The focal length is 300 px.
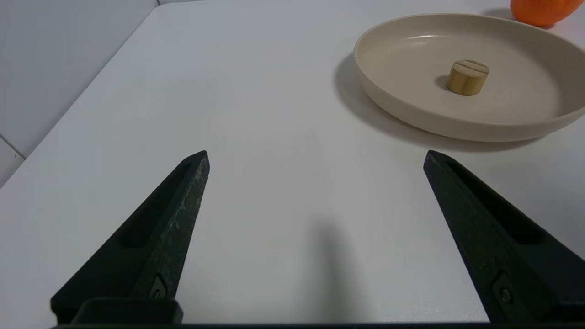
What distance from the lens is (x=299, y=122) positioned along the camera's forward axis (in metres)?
0.276

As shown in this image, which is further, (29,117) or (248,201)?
(29,117)

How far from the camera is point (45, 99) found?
299 millimetres

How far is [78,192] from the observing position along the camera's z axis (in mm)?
235

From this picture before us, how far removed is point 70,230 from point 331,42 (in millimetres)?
342

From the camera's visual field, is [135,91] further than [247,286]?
Yes

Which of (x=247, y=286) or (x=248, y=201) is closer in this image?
(x=247, y=286)

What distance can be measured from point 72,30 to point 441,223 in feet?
1.384

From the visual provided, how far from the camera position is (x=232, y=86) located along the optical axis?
1.075 ft

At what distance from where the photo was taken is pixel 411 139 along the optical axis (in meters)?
0.250

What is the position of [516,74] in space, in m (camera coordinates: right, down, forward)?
(0.230, -0.089, 0.295)

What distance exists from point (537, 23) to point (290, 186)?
15.15 inches

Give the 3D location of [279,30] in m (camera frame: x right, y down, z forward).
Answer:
(-0.015, -0.189, 0.421)

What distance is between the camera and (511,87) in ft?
0.928

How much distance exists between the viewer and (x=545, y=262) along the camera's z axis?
6.8 cm

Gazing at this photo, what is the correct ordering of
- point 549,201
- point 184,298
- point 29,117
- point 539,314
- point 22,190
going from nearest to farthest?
point 539,314
point 184,298
point 549,201
point 22,190
point 29,117

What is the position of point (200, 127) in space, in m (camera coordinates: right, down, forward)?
(-0.085, -0.033, 0.281)

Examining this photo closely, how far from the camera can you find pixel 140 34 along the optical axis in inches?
17.68

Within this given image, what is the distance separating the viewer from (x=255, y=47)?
390 mm

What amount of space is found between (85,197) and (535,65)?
436 mm

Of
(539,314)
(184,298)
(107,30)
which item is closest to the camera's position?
(539,314)

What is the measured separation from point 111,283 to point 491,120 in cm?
29.3

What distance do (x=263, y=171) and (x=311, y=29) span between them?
0.269m
